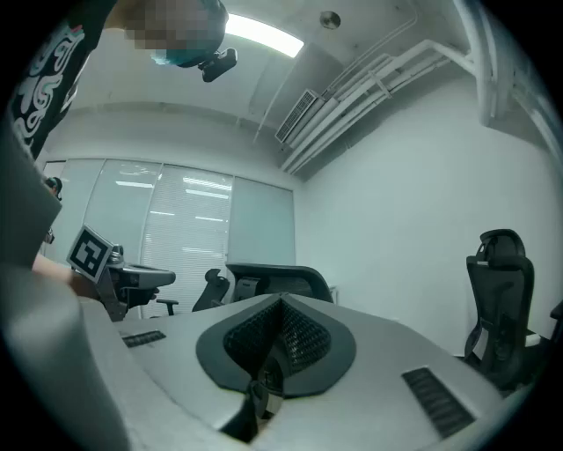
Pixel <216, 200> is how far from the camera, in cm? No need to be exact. Somewhere near 176 centimetres.
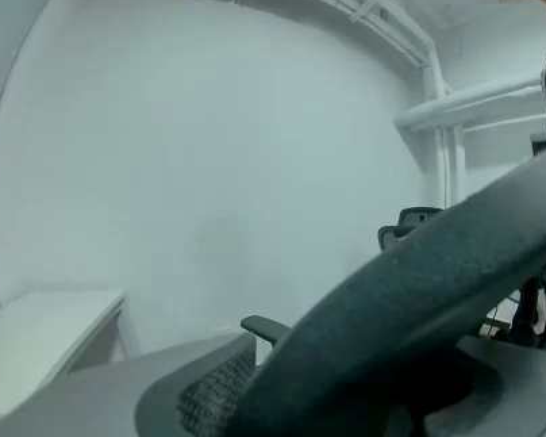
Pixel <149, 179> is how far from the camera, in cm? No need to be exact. Somewhere near 103 centimetres.
